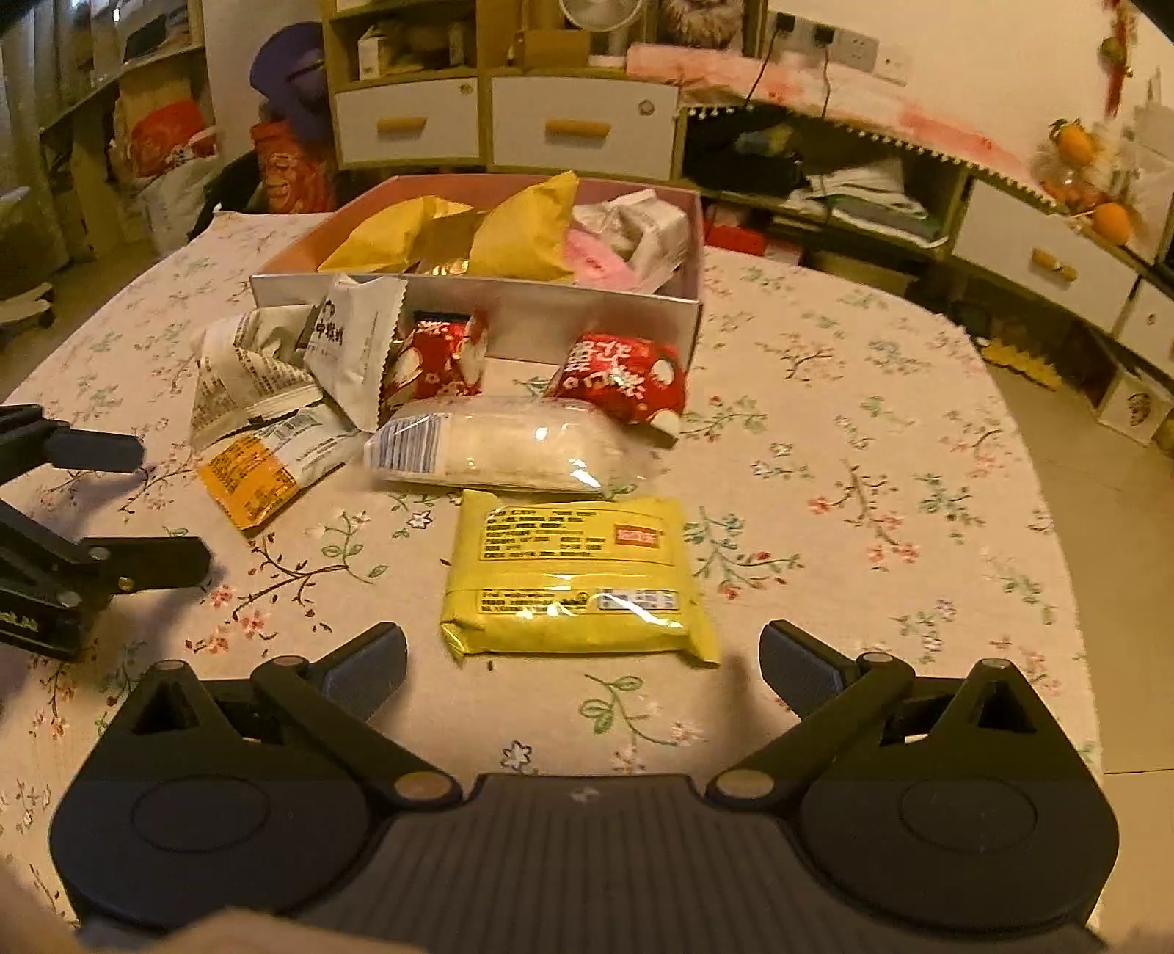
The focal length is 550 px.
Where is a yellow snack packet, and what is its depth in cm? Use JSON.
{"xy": [544, 577], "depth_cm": 16.1}
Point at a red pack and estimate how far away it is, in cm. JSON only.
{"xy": [633, 379], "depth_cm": 21.9}
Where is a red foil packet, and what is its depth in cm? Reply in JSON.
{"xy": [442, 359], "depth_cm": 21.8}
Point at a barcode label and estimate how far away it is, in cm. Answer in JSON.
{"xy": [409, 442], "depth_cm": 19.6}
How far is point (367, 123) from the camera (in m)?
0.922
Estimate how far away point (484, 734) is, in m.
0.148
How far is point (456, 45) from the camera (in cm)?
86.5
